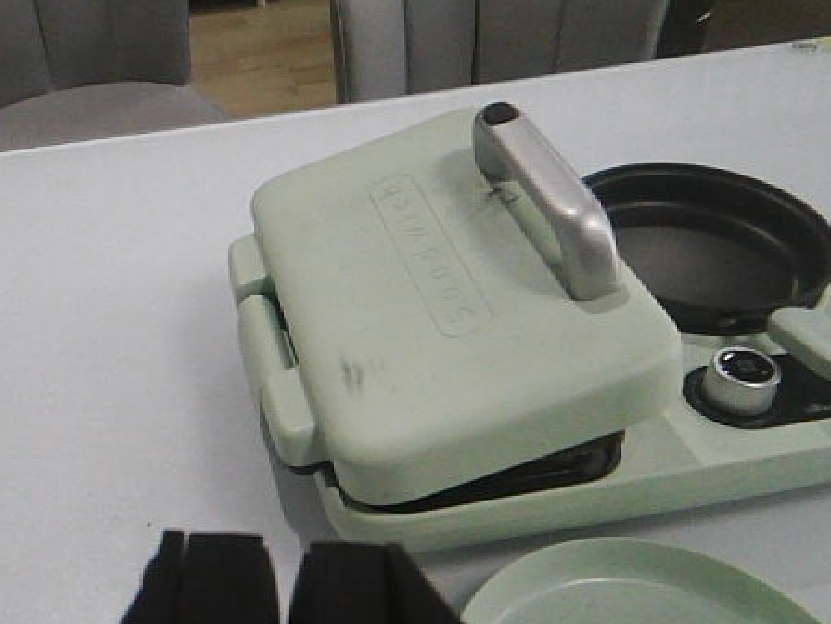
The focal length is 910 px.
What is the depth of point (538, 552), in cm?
44.1
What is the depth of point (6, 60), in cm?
156.3
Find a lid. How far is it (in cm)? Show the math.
Position in the image: (470, 335)
Endpoints: (250, 368), (612, 245)
Size in pixels = sqrt((612 - 250)^2 + (368 - 245)^2) = 382 px
Actual size: about 18.7 cm
Distance from the camera = focal length * actual size / size in pixels = 910 * 18.7 / 382 = 44.5 cm
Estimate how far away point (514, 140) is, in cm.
45.6
